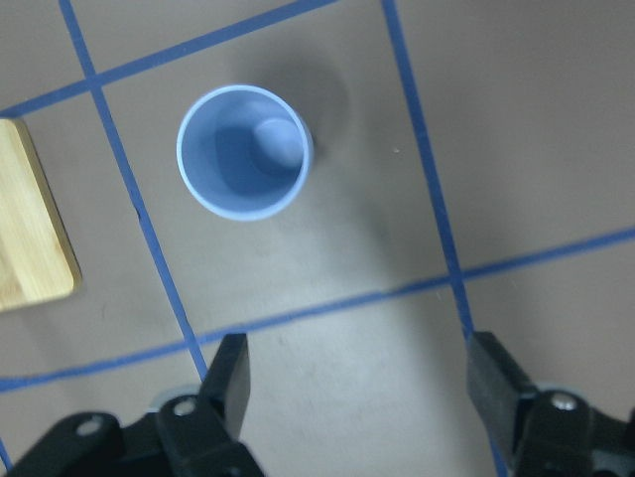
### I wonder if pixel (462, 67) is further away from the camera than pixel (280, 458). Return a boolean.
false

